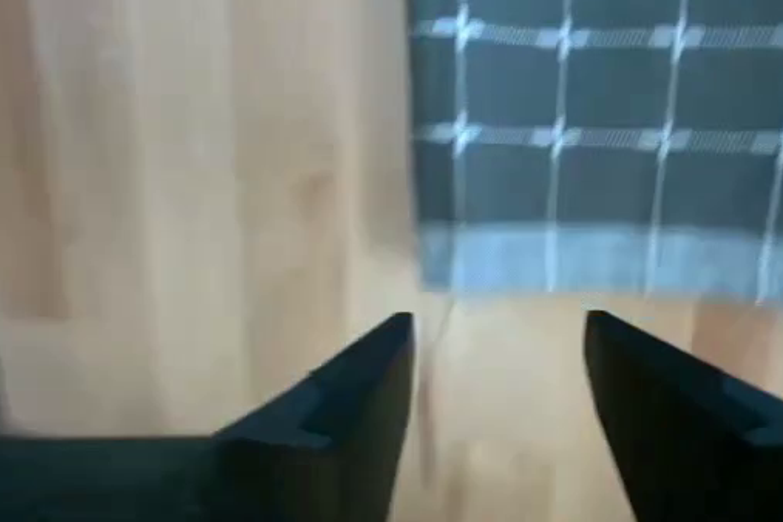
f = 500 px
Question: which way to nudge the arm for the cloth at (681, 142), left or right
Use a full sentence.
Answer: In the photo, the cloth at (681, 142) is found to the right of the gripper.

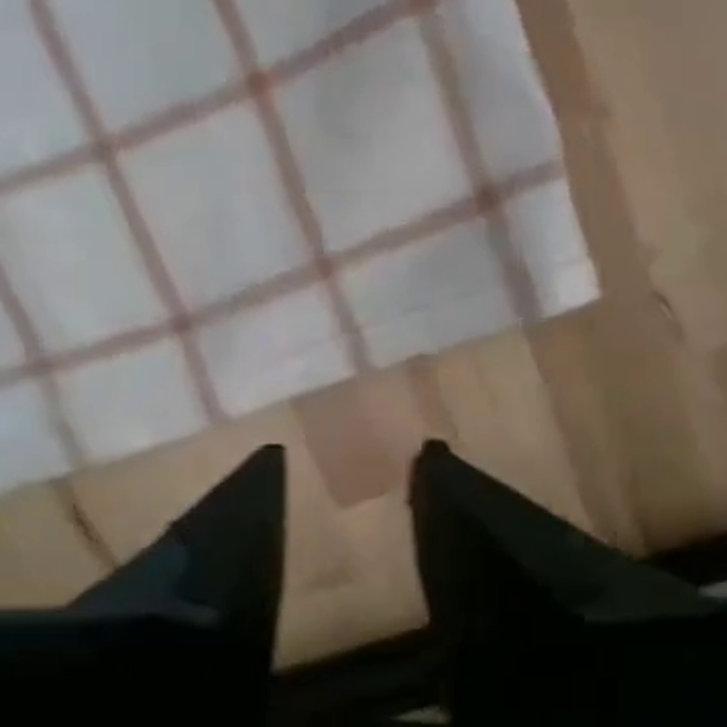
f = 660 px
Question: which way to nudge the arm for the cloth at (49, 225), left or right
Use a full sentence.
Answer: In the photo, the cloth at (49, 225) is found to the left of the gripper.

